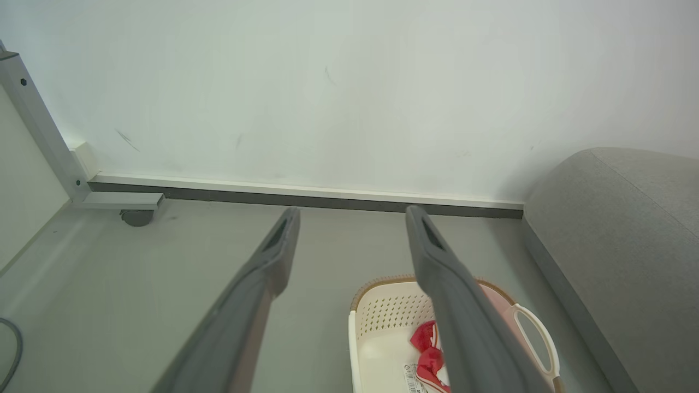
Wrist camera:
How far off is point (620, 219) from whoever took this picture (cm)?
45.2 centimeters
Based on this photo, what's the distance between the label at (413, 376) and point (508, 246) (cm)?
45.7 centimeters
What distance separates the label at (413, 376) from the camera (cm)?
44.8 centimeters
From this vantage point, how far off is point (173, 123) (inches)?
22.9 inches
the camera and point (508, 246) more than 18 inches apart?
yep
